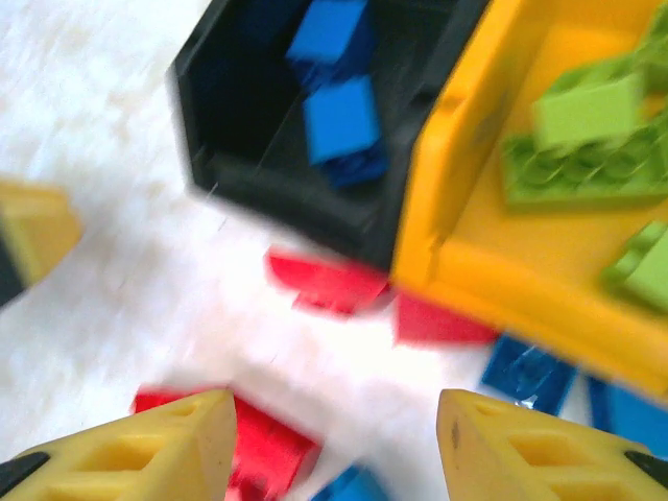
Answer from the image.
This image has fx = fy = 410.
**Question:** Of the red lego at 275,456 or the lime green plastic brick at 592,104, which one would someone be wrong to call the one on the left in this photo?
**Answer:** the lime green plastic brick

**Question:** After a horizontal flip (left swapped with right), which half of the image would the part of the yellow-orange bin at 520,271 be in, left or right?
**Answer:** left

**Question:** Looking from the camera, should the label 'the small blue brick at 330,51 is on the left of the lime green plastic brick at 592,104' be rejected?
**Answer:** no

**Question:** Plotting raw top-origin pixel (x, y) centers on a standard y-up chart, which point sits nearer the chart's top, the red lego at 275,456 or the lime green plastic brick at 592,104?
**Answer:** the red lego

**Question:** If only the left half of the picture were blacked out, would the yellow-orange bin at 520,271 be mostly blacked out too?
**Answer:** no

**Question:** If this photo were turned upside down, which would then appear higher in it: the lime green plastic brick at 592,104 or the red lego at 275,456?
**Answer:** the red lego

